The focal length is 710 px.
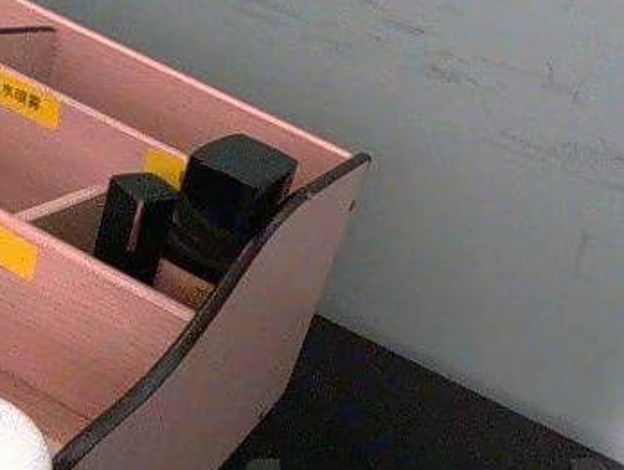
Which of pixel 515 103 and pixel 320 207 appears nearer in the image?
pixel 320 207

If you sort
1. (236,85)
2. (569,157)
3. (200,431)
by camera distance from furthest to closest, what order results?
(236,85)
(569,157)
(200,431)

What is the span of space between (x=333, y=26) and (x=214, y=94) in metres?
0.106

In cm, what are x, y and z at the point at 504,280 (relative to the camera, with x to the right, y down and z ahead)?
(11.4, 2.7, 41.0)

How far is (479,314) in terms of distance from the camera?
16.68 inches

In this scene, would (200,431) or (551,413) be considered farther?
(551,413)

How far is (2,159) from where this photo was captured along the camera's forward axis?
0.322 m

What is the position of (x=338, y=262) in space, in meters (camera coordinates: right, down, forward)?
(0.018, 0.017, 0.451)

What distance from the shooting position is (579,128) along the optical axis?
14.42 inches

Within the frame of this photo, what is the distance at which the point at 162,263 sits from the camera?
0.253 m

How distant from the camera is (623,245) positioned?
0.376 meters

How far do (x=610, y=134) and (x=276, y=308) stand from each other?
0.675ft

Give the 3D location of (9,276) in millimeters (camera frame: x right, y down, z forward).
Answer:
(-102, 14, 253)

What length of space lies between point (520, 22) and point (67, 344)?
267 millimetres

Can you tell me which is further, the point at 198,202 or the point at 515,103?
the point at 515,103

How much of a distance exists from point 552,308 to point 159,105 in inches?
9.61

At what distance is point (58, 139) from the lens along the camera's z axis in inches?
12.06

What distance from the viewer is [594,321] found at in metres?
0.396

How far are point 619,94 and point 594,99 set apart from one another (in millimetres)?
13

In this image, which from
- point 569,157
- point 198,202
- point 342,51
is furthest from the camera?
point 342,51

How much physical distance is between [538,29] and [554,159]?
69 millimetres

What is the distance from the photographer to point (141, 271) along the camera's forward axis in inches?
10.45

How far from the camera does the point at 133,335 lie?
0.238m
